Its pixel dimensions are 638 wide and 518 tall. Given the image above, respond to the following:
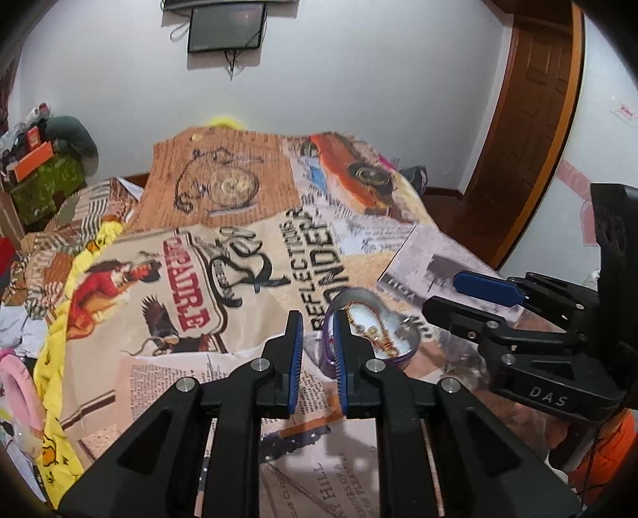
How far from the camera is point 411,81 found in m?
1.25

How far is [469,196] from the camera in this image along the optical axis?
6.255ft

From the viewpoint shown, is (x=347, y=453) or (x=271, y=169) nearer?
(x=347, y=453)

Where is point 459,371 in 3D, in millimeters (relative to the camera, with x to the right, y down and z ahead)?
(152, 125, 215)

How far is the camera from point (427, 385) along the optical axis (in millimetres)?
69

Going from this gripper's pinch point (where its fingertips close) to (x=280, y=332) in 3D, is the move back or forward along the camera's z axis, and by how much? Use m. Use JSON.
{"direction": "forward", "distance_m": 0.105}

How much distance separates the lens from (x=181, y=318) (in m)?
0.24

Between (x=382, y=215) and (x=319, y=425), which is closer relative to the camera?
(x=319, y=425)

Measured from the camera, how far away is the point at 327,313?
0.761ft

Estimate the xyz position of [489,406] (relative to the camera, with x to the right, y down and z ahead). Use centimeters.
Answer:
(18.1, 15.9, 17.8)

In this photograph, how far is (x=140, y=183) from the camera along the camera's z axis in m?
0.73

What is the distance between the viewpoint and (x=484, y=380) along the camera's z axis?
0.20m

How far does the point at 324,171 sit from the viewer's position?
0.69 m

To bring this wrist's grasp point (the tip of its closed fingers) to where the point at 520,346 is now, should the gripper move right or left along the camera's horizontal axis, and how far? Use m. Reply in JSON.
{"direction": "right", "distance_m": 0.105}

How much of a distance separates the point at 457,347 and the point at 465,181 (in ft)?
7.35

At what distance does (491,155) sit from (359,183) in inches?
67.25

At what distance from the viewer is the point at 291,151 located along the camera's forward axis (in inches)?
30.51

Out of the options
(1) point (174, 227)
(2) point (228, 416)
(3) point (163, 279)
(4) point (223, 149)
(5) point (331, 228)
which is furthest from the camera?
(4) point (223, 149)

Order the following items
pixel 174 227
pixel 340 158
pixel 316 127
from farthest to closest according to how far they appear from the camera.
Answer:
pixel 316 127 > pixel 340 158 > pixel 174 227

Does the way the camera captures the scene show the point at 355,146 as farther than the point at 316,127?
No

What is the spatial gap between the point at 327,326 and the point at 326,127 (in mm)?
1479

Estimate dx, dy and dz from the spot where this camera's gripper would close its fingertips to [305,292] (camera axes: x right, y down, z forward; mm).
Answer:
(-17, 7, 159)

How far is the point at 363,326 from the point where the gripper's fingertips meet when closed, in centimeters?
11.9

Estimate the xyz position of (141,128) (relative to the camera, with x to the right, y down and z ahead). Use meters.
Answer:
(-1.058, -0.761, 1.017)

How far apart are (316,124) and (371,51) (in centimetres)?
62.0

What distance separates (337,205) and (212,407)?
514 millimetres

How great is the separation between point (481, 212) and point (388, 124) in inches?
44.25
